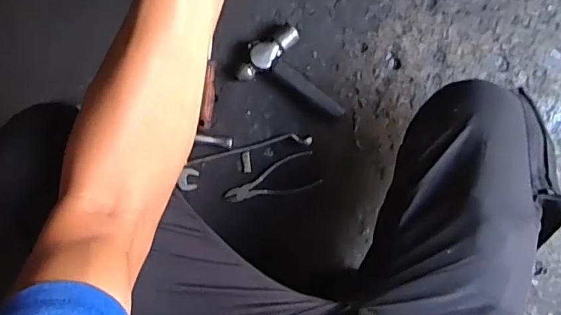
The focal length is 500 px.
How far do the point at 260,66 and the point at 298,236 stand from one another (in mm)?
272

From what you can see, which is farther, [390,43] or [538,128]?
[390,43]

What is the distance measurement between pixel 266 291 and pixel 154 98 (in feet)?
0.810

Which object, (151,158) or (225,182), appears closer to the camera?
(151,158)

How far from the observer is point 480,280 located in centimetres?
49.9

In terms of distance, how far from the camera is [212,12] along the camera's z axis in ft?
1.274

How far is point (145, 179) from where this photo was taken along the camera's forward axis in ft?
1.235

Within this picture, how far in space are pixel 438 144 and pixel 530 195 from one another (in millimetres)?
114

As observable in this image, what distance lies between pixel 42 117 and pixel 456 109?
0.449 metres

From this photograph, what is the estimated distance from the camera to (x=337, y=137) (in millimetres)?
782

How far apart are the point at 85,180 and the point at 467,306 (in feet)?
1.270

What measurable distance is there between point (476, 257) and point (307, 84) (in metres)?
0.359

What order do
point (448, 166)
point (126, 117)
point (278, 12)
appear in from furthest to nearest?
1. point (278, 12)
2. point (448, 166)
3. point (126, 117)

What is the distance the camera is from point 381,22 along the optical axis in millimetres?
794

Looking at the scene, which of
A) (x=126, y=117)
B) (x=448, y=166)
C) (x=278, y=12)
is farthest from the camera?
(x=278, y=12)

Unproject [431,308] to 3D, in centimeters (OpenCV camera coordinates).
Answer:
(15.4, 15.4, 50.9)

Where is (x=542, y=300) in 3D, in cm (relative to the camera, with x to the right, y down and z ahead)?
(43.2, 23.5, 82.2)

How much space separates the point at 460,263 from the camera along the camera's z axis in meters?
0.503

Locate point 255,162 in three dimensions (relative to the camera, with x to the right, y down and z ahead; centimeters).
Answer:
(-4.0, 0.8, 79.9)

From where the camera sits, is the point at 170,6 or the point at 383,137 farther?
the point at 383,137

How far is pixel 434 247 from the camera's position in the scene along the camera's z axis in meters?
0.527

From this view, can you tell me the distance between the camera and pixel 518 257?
524 mm

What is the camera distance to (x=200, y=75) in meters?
0.390
